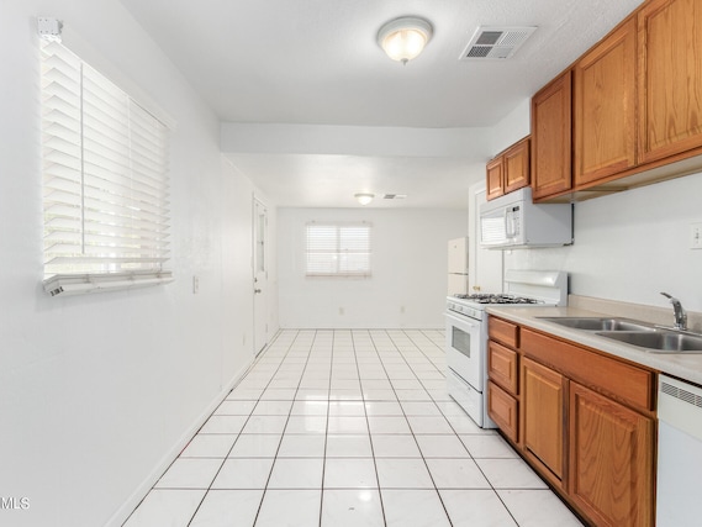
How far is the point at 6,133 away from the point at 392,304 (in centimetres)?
595

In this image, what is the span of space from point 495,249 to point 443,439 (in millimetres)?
1988

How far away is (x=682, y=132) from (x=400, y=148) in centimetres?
206

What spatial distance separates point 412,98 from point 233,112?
1491 mm

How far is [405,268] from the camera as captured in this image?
6.56 metres

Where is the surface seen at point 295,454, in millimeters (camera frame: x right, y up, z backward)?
(-362, -1232, -2208)

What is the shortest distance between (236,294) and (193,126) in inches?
66.4

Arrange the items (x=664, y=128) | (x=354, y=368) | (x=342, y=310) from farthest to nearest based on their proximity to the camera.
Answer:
1. (x=342, y=310)
2. (x=354, y=368)
3. (x=664, y=128)

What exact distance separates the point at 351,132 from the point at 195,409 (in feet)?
8.63

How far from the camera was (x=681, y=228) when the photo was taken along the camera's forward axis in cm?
182

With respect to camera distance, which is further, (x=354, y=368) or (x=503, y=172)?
(x=354, y=368)

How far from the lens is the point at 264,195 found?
16.5ft

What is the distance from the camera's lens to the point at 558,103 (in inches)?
92.7

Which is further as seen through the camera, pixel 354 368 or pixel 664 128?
pixel 354 368

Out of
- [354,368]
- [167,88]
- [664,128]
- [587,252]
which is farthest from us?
[354,368]

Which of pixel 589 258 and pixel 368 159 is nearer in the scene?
pixel 589 258

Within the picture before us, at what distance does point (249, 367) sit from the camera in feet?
13.1

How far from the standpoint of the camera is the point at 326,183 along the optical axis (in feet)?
14.1

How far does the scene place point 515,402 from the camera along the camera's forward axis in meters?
2.24

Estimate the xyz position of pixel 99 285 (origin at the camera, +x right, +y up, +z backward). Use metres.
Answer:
(-1.03, -0.09, -1.37)

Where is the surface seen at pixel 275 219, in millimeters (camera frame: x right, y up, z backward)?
(-1370, 802, -6165)

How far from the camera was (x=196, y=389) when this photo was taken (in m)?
2.49

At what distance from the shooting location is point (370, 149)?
320 cm
